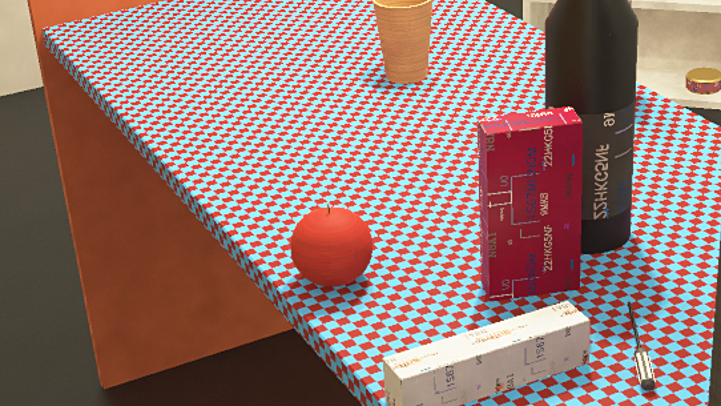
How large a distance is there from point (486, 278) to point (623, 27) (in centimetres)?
27.1

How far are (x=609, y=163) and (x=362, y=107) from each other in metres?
0.48

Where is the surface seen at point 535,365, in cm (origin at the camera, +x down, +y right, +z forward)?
(14.3, 15.4, 123.9)

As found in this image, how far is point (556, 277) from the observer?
4.479 ft

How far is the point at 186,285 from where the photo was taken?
242.9cm

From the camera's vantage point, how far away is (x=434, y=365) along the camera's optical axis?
1.20 metres

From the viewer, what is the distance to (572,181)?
1.32m

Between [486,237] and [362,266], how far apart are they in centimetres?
12.9

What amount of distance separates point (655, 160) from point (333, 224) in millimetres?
437

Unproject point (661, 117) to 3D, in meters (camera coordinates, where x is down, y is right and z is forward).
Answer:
(-0.102, 0.362, 1.707)

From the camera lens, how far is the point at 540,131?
129.0cm

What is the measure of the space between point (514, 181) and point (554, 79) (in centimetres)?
12.4

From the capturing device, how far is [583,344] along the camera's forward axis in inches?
49.30

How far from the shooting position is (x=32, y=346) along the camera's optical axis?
8.436ft

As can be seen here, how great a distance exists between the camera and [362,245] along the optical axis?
1.38 meters

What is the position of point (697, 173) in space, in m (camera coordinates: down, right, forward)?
(-0.032, 0.374, 1.574)

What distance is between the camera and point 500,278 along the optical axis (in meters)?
1.36
